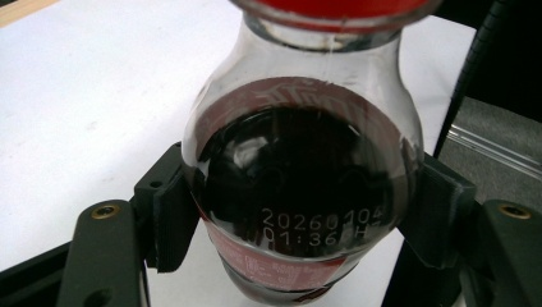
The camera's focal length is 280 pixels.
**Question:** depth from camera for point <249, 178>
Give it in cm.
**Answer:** Roughly 6.6 centimetres.

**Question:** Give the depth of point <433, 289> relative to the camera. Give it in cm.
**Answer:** Close to 17.1 centimetres.

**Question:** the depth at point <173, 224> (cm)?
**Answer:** Maybe 7.8 centimetres.

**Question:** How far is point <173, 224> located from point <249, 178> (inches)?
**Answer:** I get 1.1 inches.

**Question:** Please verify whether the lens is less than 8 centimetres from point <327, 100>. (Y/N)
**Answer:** Y

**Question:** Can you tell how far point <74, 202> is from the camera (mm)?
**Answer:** That's 213 millimetres.

